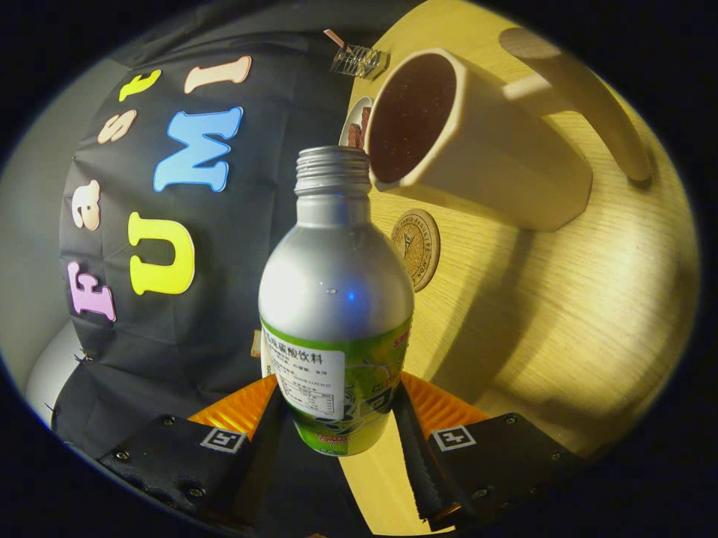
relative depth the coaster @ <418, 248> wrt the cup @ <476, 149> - 7.3 inches
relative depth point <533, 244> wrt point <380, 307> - 1.8 inches
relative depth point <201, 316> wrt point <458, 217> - 18.7 inches
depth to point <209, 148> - 22.4 inches
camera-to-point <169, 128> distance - 19.6 inches
